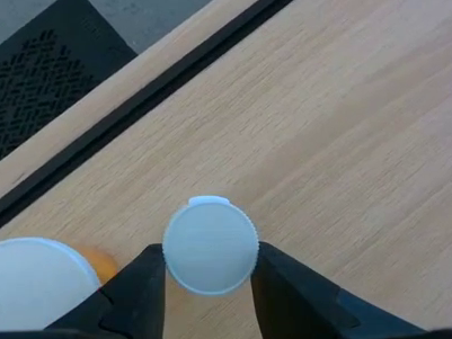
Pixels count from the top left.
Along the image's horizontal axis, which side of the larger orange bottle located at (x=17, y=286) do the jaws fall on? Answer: right
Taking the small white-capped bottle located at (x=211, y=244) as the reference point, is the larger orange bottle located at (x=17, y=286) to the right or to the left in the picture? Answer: left
